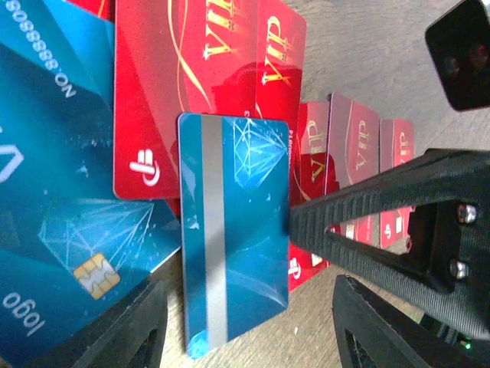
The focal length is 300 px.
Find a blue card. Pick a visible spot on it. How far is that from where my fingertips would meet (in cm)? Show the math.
Where the fingertips would meet: at (250, 296), depth ≈ 9.5 cm
Blue card: at (233, 157), depth ≈ 11.2 cm
Forward = object depth − fingertip depth = 11.2 − 9.5 = 1.7 cm
Right of the fingertips ≈ -0.6 cm
Down from the fingertips ≈ -4.6 cm
Total distance = √(forward² + right² + down²) = √(1.7² + (-0.6)² + (-4.6)²) = 4.9 cm
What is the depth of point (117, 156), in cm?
8.5
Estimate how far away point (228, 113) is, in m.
0.11
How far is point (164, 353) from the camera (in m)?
0.10
